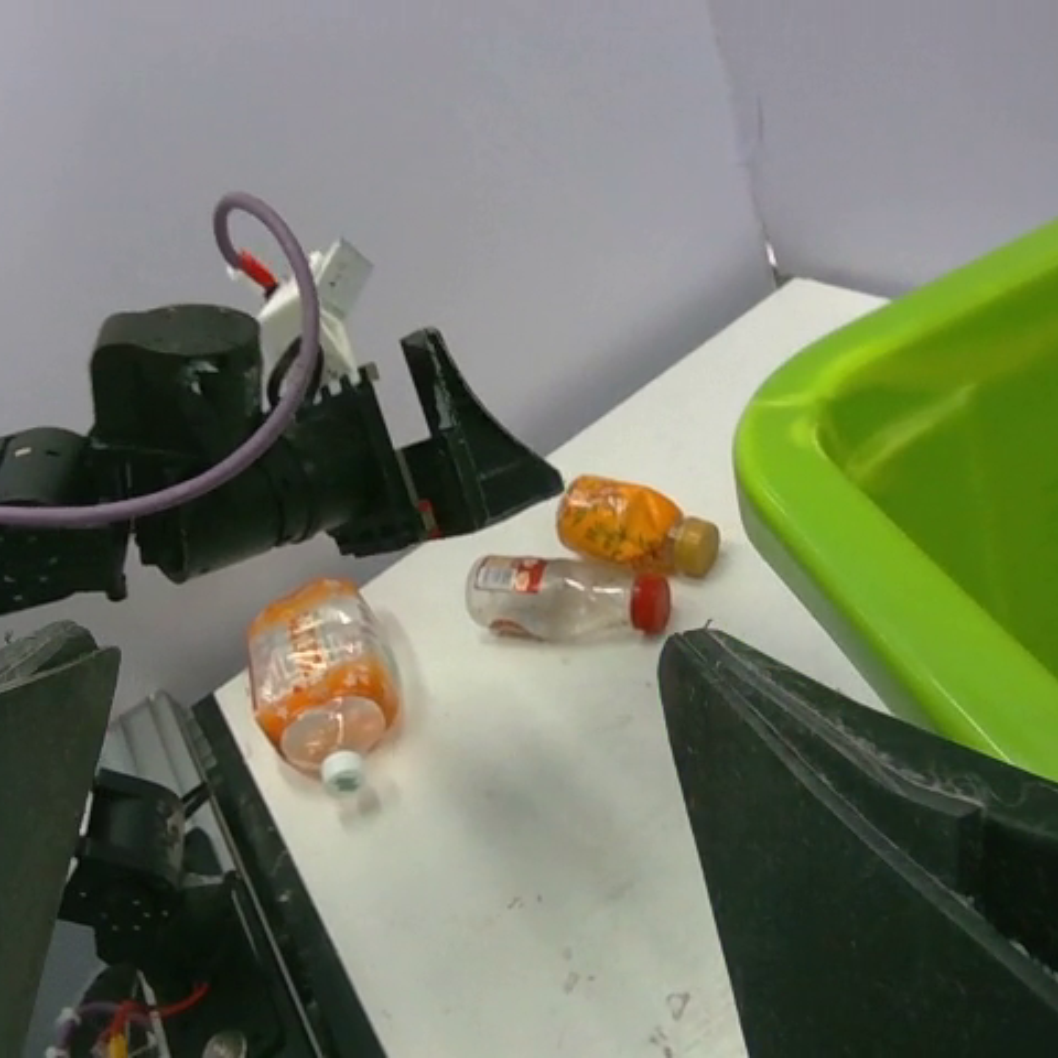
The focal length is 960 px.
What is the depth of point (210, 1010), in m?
0.60
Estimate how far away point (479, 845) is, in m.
0.62
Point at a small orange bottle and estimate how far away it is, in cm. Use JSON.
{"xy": [627, 527], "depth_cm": 71.8}
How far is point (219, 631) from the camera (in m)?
0.89
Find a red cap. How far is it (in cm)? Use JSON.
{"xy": [646, 589], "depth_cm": 67.4}
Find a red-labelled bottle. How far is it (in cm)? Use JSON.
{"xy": [556, 600], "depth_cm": 70.4}
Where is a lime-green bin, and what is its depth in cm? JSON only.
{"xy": [1043, 457], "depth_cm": 22.8}
